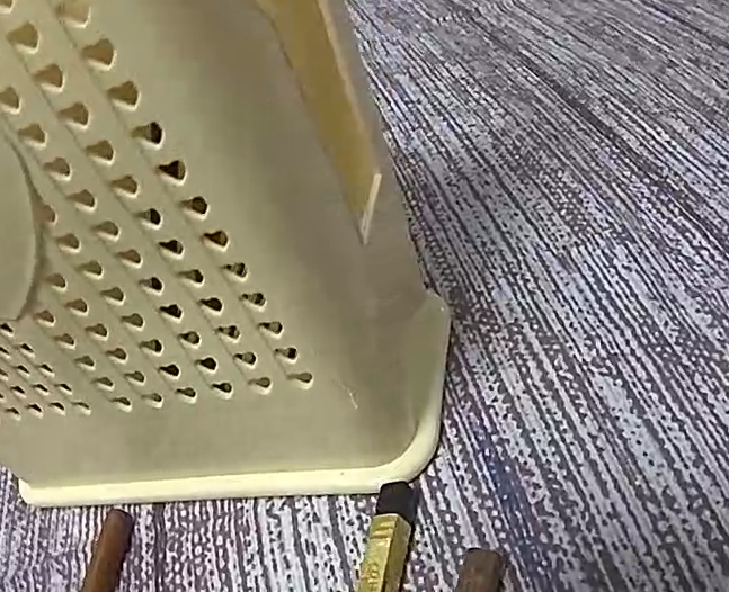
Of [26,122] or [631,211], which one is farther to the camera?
[631,211]

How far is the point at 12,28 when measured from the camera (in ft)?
0.264

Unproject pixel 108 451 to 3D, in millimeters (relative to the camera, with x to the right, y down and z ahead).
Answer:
(-64, 36, 161)

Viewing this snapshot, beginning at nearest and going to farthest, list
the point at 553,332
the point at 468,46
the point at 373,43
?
the point at 553,332 → the point at 468,46 → the point at 373,43

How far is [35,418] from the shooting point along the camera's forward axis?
6.15 inches

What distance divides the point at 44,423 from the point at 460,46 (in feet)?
0.831

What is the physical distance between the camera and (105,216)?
0.105 m

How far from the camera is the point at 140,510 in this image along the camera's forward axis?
17.1 centimetres

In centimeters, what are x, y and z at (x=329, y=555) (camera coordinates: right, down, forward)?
(-0.8, 5.5, 14.2)

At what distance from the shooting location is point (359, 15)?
16.01 inches

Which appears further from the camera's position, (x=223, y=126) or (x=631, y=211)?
(x=631, y=211)

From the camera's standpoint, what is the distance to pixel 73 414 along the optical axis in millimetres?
151

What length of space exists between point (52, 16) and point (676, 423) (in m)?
0.139

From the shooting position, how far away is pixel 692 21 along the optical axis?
0.939 feet

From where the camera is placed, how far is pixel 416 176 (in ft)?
0.792

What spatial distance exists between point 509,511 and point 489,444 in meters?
0.018

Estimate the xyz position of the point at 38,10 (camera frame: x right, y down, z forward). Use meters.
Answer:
(-0.042, -0.040, 0.079)

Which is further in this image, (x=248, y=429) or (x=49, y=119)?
(x=248, y=429)

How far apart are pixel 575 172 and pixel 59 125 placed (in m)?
0.161

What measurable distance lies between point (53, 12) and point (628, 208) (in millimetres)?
165

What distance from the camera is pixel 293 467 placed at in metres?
0.155

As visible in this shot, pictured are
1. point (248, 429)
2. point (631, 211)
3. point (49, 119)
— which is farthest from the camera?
point (631, 211)
